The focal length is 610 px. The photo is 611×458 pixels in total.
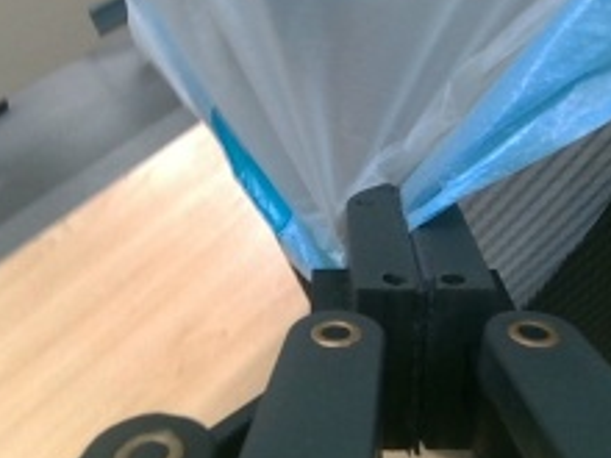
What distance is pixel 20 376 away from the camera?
13.12 inches

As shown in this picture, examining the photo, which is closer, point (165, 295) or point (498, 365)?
point (498, 365)

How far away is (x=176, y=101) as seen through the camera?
1838mm

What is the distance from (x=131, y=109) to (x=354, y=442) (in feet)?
6.32

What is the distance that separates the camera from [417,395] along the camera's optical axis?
0.09 meters

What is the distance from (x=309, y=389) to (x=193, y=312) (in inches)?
11.11

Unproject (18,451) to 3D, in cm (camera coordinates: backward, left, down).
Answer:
(-29.7, 13.6, 10.6)

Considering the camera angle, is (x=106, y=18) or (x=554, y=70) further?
(x=106, y=18)

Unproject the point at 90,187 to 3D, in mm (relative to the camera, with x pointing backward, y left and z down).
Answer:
(-1588, 556, -110)

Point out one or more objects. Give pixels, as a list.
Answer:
- pinched film (356,167)

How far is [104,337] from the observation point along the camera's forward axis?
340 millimetres

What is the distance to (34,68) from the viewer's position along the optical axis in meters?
1.38

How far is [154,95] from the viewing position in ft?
6.21

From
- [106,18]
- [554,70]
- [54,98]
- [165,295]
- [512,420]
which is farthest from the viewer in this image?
[54,98]

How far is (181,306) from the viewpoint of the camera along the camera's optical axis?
342 mm

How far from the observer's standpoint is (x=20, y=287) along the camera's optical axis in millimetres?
390

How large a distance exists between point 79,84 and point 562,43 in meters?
2.22

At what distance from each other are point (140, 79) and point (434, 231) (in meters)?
2.06
